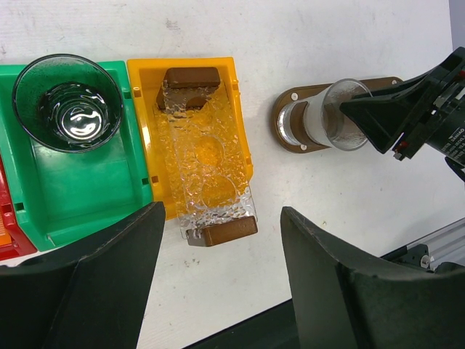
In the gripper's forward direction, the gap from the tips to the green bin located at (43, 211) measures 8.4 cm.
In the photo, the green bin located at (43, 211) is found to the left of the gripper.
